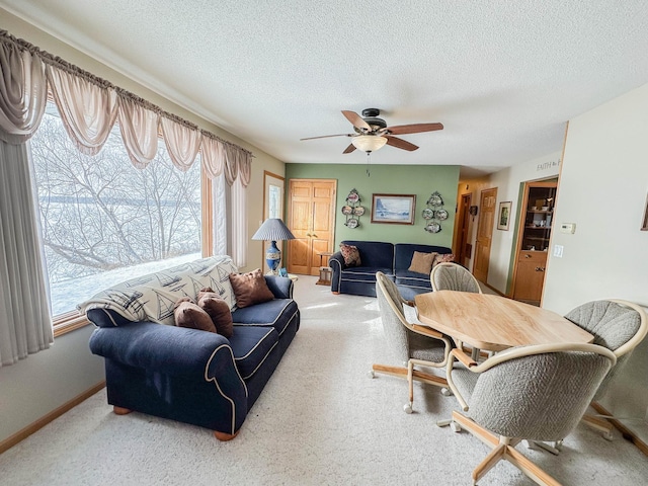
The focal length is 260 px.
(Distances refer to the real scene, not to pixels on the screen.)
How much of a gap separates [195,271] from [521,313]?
105 inches

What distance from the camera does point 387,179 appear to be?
17.2ft

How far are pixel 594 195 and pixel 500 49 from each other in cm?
153

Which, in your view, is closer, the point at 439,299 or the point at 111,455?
the point at 111,455

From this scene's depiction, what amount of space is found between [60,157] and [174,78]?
97cm

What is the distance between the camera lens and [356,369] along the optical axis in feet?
7.75

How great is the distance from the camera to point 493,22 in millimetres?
1327

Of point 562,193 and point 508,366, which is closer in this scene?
point 508,366

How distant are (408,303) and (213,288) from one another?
1.75 m

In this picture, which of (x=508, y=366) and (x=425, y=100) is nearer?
(x=508, y=366)

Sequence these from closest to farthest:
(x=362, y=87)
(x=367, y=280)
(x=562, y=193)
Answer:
1. (x=362, y=87)
2. (x=562, y=193)
3. (x=367, y=280)

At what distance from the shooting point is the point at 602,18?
4.14 ft

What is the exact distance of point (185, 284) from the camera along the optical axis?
2172mm

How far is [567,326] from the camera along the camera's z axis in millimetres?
1719

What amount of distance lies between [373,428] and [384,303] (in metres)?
0.81

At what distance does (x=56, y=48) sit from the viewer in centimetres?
160

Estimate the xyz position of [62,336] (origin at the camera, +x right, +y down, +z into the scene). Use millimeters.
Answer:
(-1723, 617, 1738)

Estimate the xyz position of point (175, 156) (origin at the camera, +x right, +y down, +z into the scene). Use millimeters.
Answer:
(-1380, -805, 2455)

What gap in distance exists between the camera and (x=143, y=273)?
2365 millimetres

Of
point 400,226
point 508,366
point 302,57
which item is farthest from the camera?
point 400,226

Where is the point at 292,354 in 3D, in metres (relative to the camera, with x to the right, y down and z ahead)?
(-0.31, 1.08, 2.54)

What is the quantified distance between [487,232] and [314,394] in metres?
5.07

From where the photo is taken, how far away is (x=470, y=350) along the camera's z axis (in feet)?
8.91
